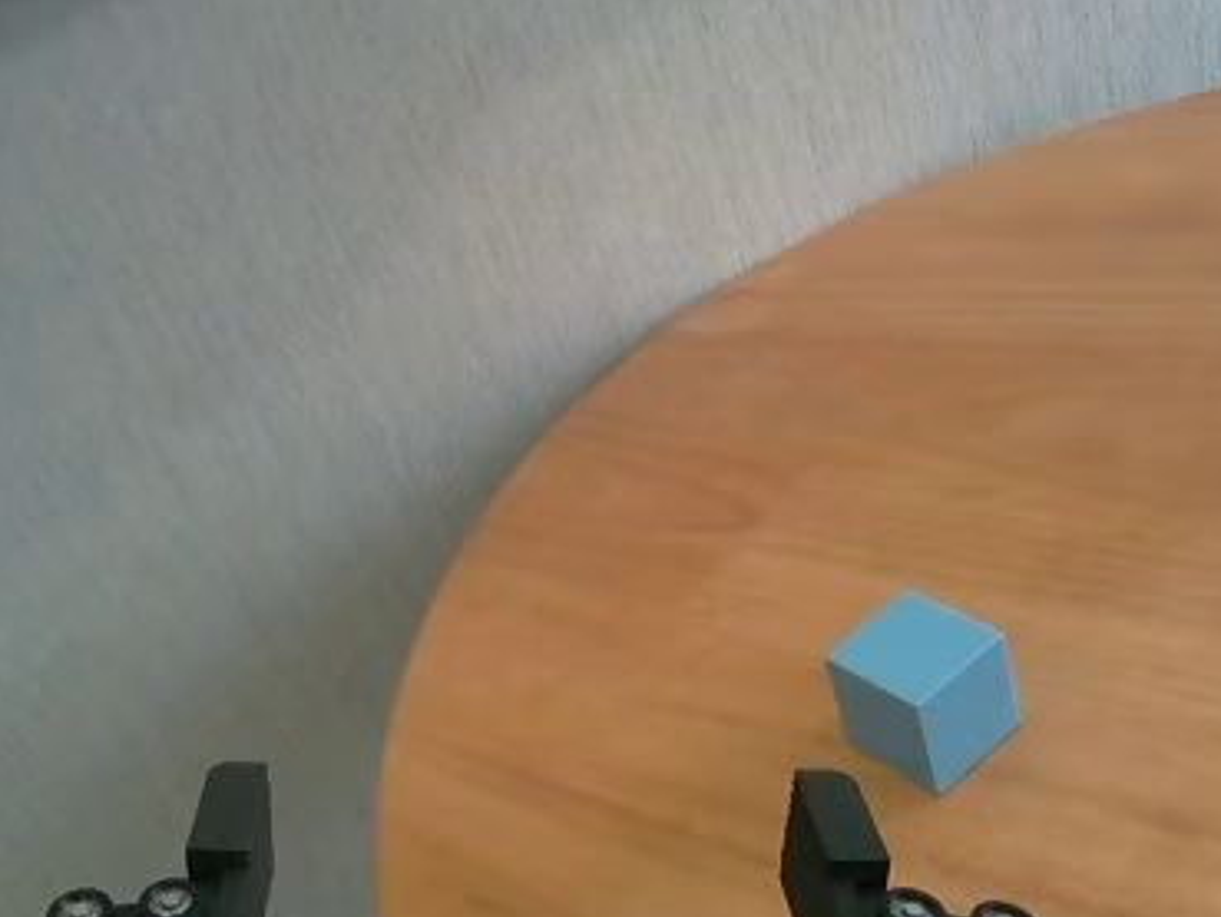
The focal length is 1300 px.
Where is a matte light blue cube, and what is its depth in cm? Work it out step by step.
Position in the image: (921, 680)
Opposite edges: (865, 625), (991, 751)
Size in pixels = sqrt((991 - 865)^2 + (751 - 625)^2) = 178 px
Real size ≈ 4.2 cm
Depth = focal length * real size / size in pixels = 1300 * 4.2 / 178 = 30.7 cm
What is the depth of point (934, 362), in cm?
45.9
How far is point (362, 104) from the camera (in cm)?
48.8
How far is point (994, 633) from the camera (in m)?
0.30
